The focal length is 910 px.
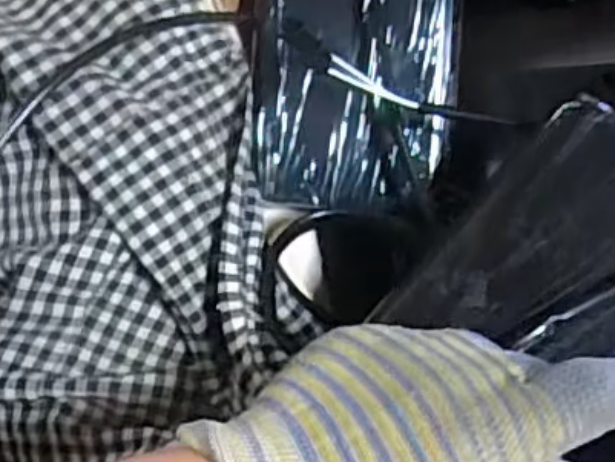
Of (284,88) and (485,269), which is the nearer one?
(485,269)

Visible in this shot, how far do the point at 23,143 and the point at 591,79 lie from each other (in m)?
0.237

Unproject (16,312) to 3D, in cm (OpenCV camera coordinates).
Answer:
(-11.4, 3.2, 35.4)

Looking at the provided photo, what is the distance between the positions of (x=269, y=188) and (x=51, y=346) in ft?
0.368

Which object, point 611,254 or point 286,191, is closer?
point 611,254

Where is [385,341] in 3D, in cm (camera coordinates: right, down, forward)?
(2.4, 3.4, 28.3)

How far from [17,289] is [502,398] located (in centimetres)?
19.5

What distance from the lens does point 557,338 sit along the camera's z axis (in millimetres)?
350

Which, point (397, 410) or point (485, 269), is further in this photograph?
point (485, 269)

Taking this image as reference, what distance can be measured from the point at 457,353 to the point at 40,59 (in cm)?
20.4

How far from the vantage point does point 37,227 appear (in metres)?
0.379

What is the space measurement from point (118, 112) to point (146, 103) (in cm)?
1.3

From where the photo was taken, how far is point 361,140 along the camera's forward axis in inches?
15.44

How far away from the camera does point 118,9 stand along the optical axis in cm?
38.2

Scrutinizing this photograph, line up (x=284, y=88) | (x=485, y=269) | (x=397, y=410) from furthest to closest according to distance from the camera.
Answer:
(x=284, y=88) > (x=485, y=269) > (x=397, y=410)

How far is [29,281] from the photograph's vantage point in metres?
0.352

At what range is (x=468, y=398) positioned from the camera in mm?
253

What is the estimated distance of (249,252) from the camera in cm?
36.2

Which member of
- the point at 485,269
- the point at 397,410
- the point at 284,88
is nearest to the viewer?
the point at 397,410

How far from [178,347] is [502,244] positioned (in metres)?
0.138

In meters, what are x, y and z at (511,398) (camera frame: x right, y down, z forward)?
(0.057, 0.047, 0.254)

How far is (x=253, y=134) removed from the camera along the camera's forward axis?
0.393m

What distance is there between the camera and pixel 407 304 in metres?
0.349
